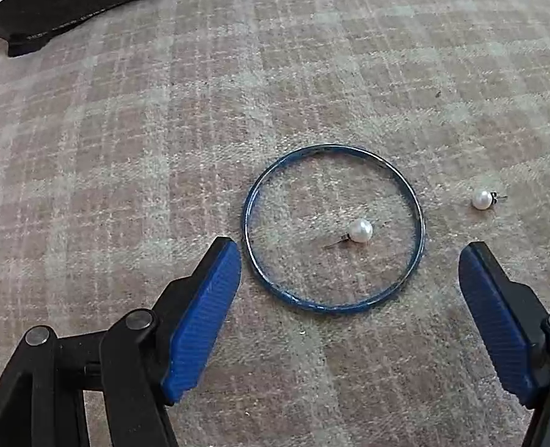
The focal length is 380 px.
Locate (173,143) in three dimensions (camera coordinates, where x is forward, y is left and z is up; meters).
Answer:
(0.162, 0.046, 0.034)

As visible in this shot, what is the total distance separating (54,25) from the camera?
197 mm

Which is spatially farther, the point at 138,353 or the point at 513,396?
the point at 513,396

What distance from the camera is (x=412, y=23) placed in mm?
183

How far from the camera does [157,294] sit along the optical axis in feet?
0.451

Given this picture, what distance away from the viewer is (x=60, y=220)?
0.151 m

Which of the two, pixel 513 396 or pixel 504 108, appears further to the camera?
pixel 504 108

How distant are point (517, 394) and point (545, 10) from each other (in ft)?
0.872

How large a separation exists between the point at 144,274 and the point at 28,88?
0.147 meters

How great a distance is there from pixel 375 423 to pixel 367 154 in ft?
0.348

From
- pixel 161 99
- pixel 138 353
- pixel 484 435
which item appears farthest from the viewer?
pixel 161 99

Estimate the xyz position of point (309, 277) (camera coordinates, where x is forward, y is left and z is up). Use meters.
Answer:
(0.136, -0.012, -0.020)

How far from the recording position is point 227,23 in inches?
7.52

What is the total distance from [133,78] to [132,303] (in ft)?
0.376

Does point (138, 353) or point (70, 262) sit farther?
point (70, 262)

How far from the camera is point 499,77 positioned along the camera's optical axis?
0.164 meters

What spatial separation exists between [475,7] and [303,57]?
0.126 meters

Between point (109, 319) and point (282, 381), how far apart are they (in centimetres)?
6.8

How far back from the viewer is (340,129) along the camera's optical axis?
0.521 feet

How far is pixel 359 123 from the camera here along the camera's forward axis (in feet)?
0.521

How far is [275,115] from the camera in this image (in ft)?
0.539

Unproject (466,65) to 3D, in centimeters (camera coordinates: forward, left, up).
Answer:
(16.8, -10.0, 8.2)

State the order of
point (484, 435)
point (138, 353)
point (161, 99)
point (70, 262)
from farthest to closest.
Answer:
point (161, 99) → point (70, 262) → point (484, 435) → point (138, 353)
